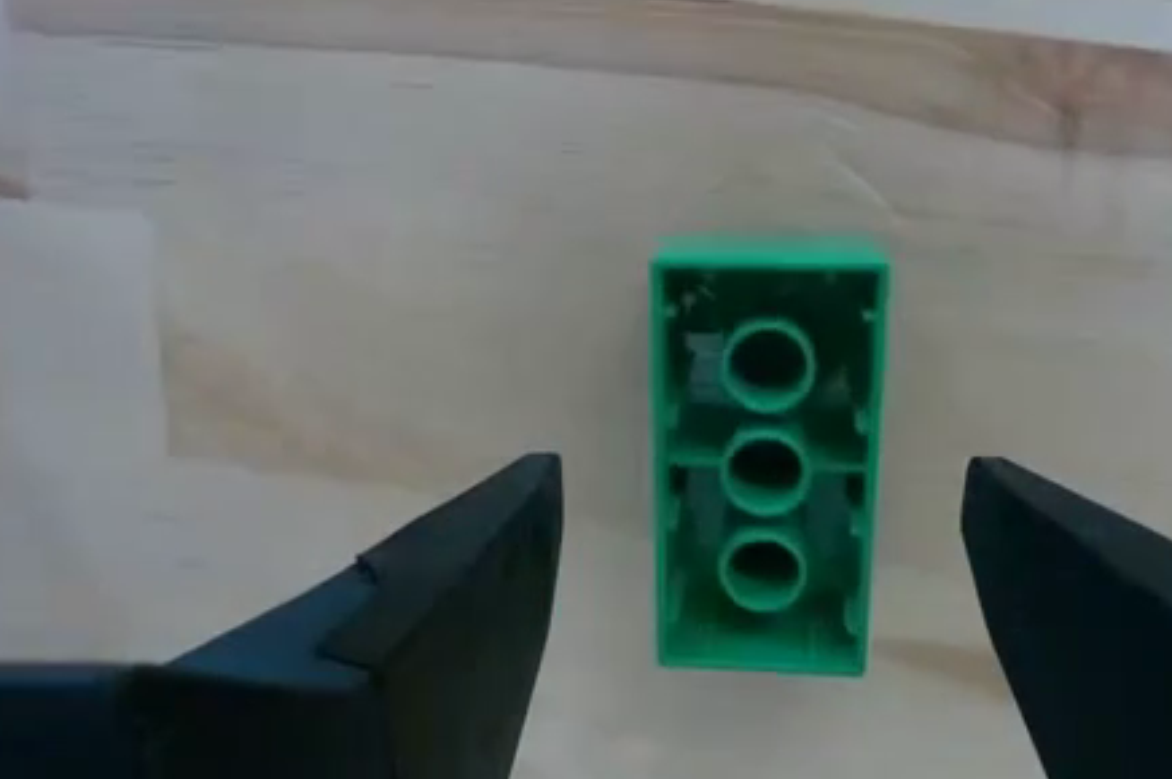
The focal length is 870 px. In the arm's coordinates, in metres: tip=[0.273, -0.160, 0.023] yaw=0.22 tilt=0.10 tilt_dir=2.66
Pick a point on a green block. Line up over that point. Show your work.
Green block: at (764, 307)
Going straight down, the gripper lands at: (776, 440)
Error right in the image ≈ -0.002 m
Error up in the image ≈ 0.020 m
Image right, in the arm's axes = (cos(yaw), sin(yaw)) = (cos(0.22), sin(0.22)) = (0.976, 0.218)
Image up, in the arm's axes = (-sin(yaw), cos(yaw)) = (-0.218, 0.976)
Move = error right · image right + error up · image up = -0.002 · (0.976, 0.218) + 0.020 · (-0.218, 0.976) = (-0.006, 0.019) m
Target = tip + move = (0.273, -0.160) + (-0.006, 0.019) = (0.267, -0.141) m
Length of the move = √((-0.006)² + 0.019²) = 0.01992 m
Lined up before moving (within 0.02 m)? 0.01992 < 0.02, so yes
